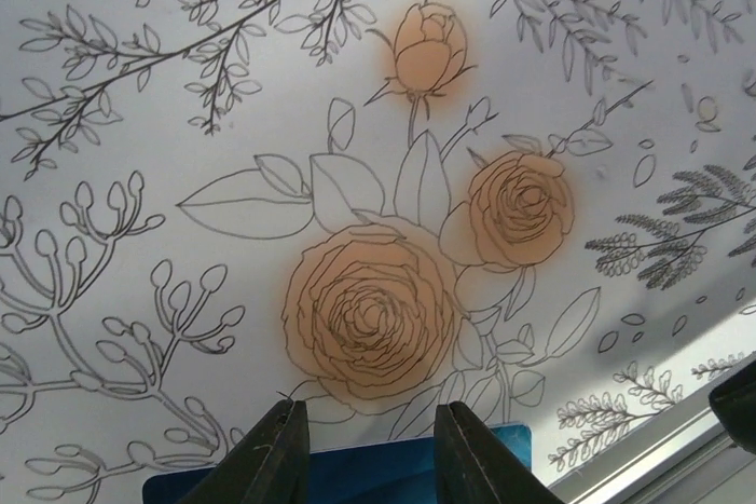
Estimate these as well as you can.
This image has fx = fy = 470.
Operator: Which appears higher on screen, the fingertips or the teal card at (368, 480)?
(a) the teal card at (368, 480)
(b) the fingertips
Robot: b
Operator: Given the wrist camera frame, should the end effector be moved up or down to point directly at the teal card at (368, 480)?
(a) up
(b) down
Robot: b
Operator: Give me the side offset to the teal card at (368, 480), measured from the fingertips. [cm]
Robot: left 0.1 cm
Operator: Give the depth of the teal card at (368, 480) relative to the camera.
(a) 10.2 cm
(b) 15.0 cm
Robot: a
